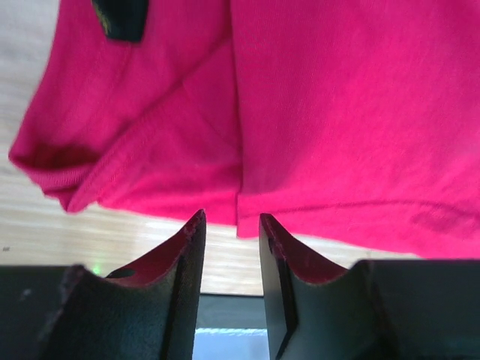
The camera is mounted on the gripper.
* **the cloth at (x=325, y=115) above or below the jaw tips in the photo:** above
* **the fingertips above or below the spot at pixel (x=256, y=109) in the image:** below
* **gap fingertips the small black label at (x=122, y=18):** 0.10 m
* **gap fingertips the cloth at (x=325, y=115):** 0.07 m
